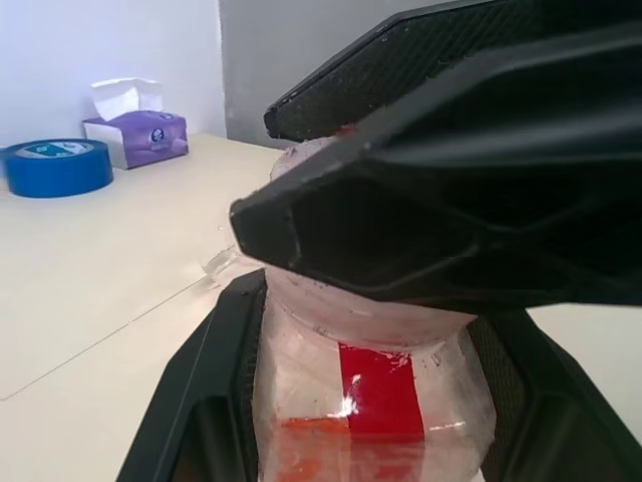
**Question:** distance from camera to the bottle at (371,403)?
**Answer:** 2.4 in

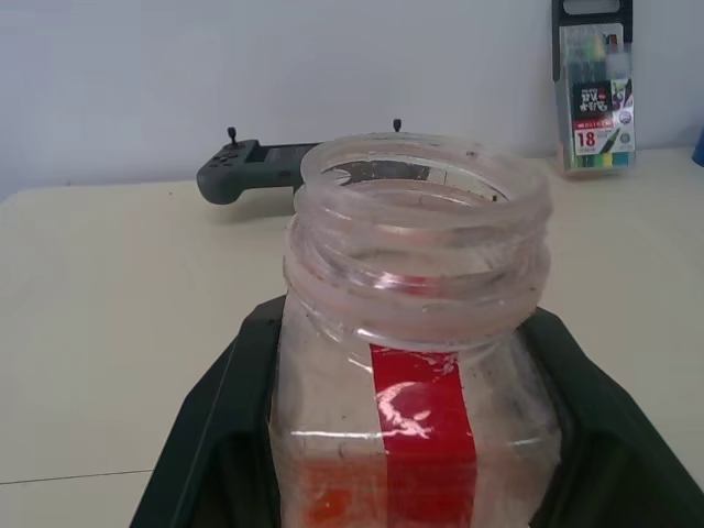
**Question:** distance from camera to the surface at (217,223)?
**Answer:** 16.7 in

